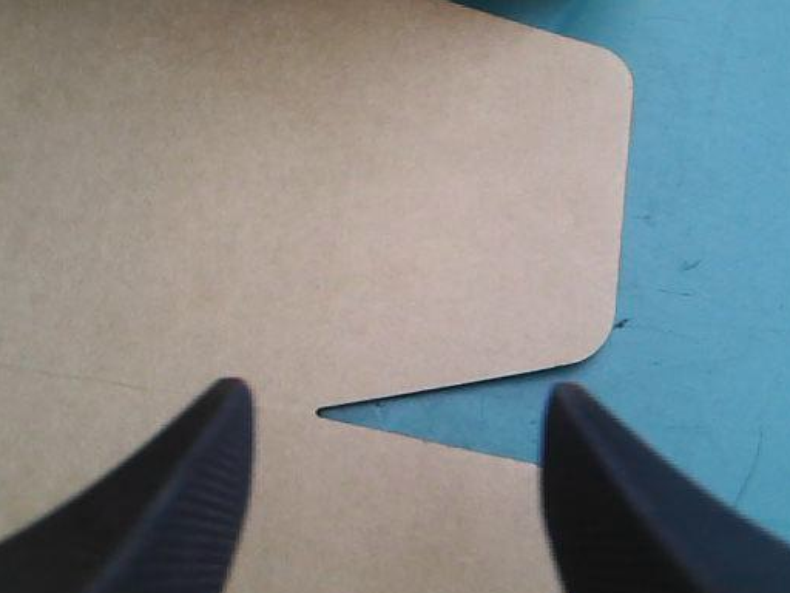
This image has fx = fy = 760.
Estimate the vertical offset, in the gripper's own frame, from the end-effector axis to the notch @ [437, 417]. Move the gripper 7.7 cm down.
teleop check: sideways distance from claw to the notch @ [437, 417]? It's 1.5 cm to the right.
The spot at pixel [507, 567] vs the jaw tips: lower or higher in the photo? In the photo, the spot at pixel [507, 567] appears lower than the jaw tips.
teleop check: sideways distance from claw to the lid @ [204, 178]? It's 7.4 cm to the left.
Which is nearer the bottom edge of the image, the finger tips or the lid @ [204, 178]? The finger tips are closer to the bottom edge than the lid @ [204, 178].
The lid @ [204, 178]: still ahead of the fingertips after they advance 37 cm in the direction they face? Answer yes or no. no
